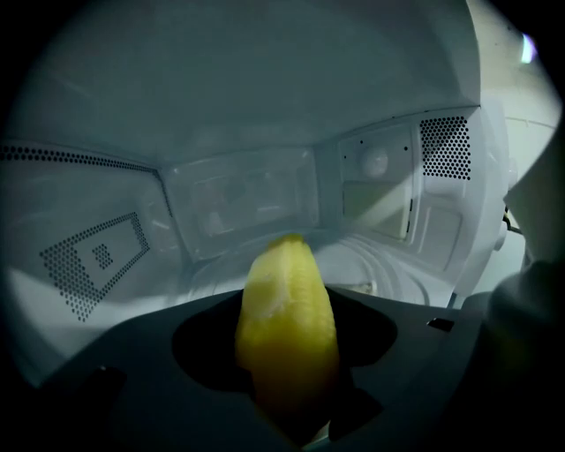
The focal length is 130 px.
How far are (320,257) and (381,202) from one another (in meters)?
0.114

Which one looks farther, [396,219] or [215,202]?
[215,202]

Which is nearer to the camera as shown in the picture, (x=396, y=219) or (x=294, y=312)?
(x=294, y=312)

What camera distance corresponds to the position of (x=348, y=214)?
220 millimetres

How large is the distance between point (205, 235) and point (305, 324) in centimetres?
22.5

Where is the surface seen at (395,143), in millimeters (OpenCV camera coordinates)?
(128, -94, 113)

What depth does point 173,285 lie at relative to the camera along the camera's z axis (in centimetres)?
13.8

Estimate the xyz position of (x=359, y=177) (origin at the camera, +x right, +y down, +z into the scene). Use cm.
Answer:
(11.3, -7.2, 17.8)

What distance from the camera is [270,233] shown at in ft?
0.889

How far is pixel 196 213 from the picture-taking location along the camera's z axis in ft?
0.684

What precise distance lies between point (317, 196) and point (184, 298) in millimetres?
299

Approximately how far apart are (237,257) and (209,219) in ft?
0.284

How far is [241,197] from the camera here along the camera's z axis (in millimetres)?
237

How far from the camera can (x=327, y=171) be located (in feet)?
0.788

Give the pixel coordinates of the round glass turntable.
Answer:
(388, 265)

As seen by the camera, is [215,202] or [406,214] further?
[215,202]

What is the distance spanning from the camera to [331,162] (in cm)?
22.4

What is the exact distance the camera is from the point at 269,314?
70 mm
